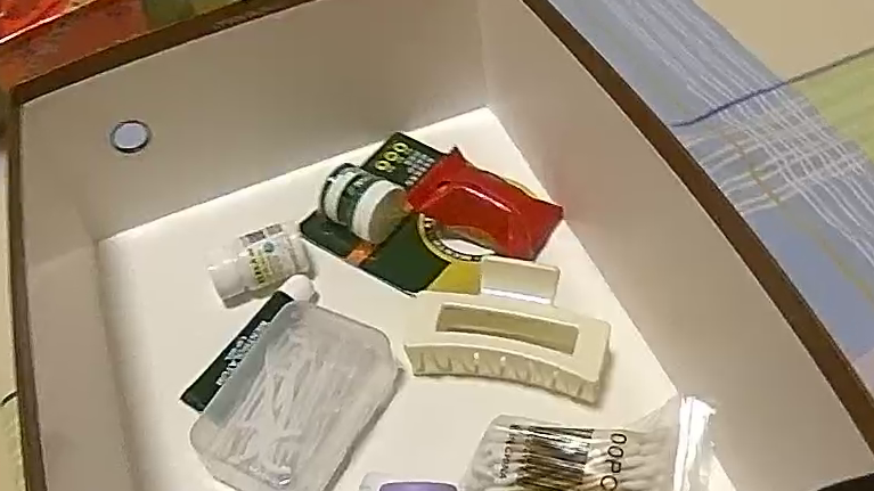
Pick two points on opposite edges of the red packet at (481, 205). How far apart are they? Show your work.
Real span ≈ 6.7 cm
Endpoints: (424, 174), (544, 240)
Apparent span = √((544 − 424)² + (240 − 174)²) = 137 px
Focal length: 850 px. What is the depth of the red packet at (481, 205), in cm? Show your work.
Distance = focal length × real span ÷ apparent span = 850 × 6.7 ÷ 137 = 41.6 cm
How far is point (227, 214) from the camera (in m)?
0.455
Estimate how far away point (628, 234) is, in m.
0.349
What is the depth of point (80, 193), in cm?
42.8
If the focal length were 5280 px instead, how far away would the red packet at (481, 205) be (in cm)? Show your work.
Distance = focal length × real span ÷ apparent span = 5280 × 6.7 ÷ 137 = 258.2 cm
